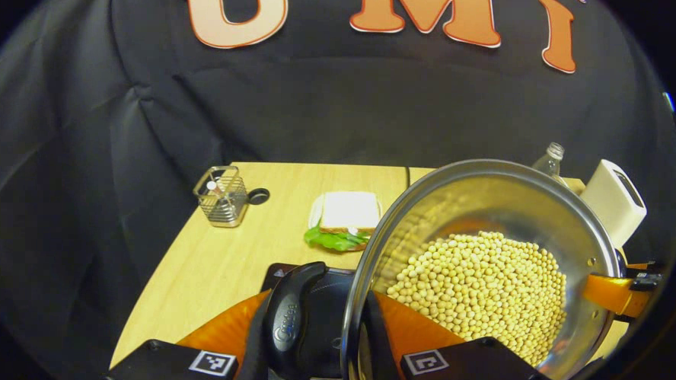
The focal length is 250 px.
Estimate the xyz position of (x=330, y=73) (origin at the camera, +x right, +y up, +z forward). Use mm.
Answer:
(-12, 308, 502)

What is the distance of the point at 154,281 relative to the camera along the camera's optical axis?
0.302 metres

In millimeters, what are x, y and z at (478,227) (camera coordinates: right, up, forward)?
(144, -43, 214)

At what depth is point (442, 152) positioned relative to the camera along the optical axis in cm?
61.4

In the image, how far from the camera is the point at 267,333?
0.306ft

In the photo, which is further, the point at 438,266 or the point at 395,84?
the point at 395,84

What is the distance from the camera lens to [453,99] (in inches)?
19.70

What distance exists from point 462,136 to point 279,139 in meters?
0.502

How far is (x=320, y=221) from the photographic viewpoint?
41.5cm

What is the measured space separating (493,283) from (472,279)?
25 mm

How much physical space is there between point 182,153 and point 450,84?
774 millimetres

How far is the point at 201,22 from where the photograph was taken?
0.363m

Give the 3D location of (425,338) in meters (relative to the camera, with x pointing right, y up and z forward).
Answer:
(0.039, -0.072, 0.081)

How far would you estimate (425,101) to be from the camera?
52.0cm

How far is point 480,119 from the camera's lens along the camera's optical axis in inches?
20.54

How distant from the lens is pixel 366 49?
0.445 meters

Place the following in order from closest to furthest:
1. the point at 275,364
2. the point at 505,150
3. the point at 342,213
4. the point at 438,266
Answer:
the point at 275,364
the point at 438,266
the point at 342,213
the point at 505,150

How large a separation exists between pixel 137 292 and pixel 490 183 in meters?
0.916

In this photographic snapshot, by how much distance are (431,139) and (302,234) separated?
16.71 inches

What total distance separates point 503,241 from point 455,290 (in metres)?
0.087

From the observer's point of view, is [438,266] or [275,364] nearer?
[275,364]

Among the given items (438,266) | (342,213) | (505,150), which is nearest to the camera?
(438,266)

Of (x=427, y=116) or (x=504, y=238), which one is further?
(x=427, y=116)
